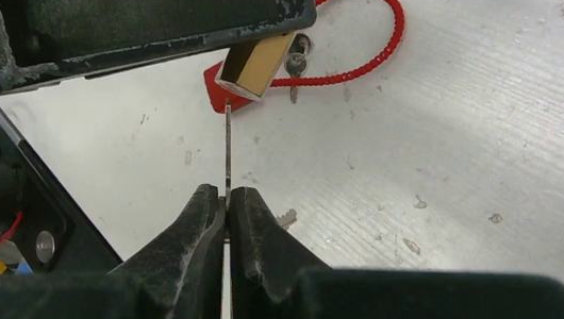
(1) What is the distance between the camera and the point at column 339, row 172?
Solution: 289mm
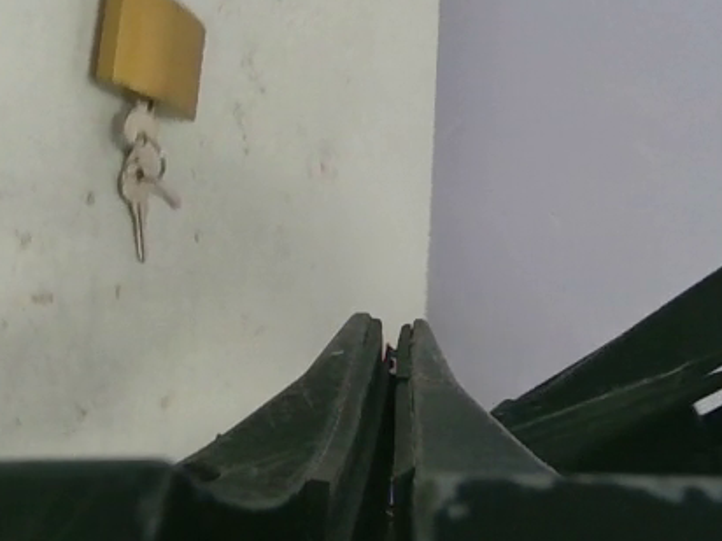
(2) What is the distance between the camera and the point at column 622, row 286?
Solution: 748mm
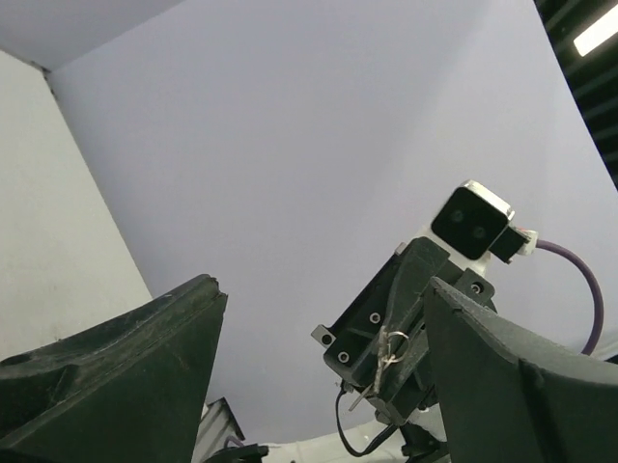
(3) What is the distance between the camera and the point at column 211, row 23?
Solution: 843mm
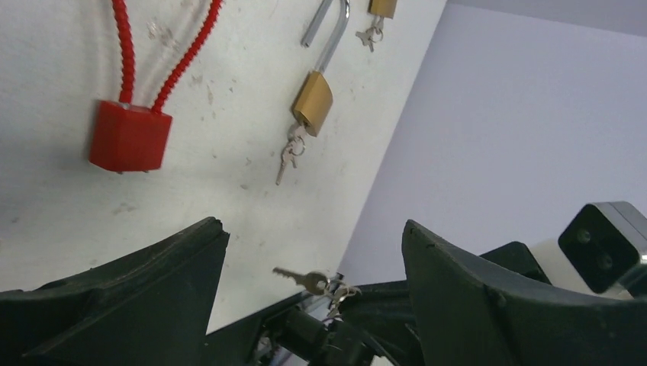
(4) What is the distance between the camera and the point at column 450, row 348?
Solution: 89mm
